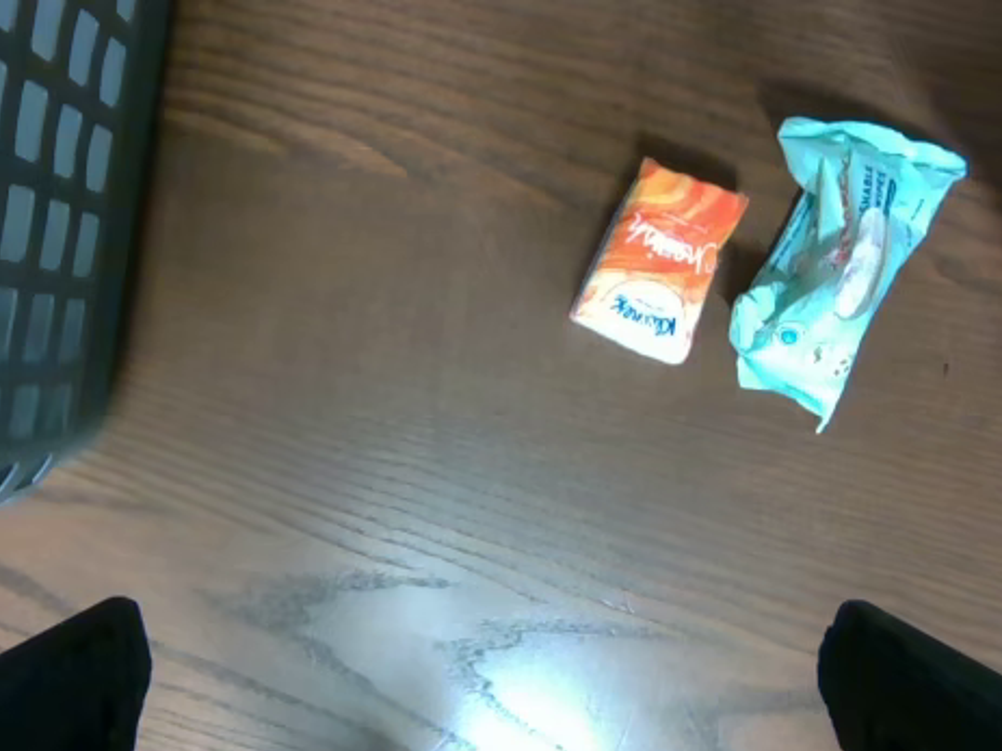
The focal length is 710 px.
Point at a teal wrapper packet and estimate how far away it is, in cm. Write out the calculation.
Position in the image: (873, 176)
Edge pixels: (742, 387), (885, 129)
Apparent size = √((885 - 742)² + (387 - 129)²) = 295 px
Physical size ≈ 11.7 cm
Distance from the camera = focal length · physical size / apparent size = 710 · 11.7 / 295 = 28.2 cm
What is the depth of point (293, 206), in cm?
33.5
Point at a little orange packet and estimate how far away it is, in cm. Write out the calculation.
Position in the image: (641, 299)
Edge pixels: (625, 345), (691, 178)
Apparent size = √((691 - 625)² + (345 - 178)²) = 180 px
Physical size ≈ 7.2 cm
Distance from the camera = focal length · physical size / apparent size = 710 · 7.2 / 180 = 28.4 cm
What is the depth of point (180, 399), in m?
0.342
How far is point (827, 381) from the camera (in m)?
0.282
